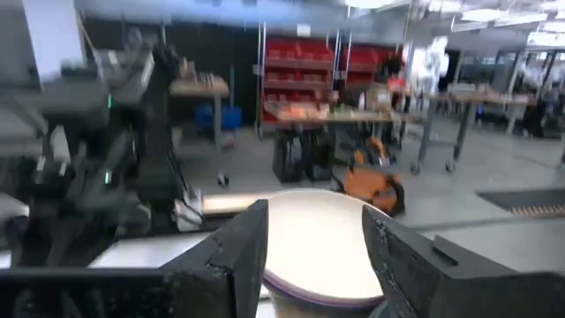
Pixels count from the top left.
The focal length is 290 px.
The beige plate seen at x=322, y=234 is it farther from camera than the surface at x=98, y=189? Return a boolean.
True

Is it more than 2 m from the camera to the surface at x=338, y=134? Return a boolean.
True

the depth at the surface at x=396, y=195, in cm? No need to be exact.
Approximately 228 cm.

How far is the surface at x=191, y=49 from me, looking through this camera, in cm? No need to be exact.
Approximately 359 cm.

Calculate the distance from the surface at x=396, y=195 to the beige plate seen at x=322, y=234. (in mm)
Approximately 2102 mm.

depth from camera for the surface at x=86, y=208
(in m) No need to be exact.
Approximately 0.29 m.

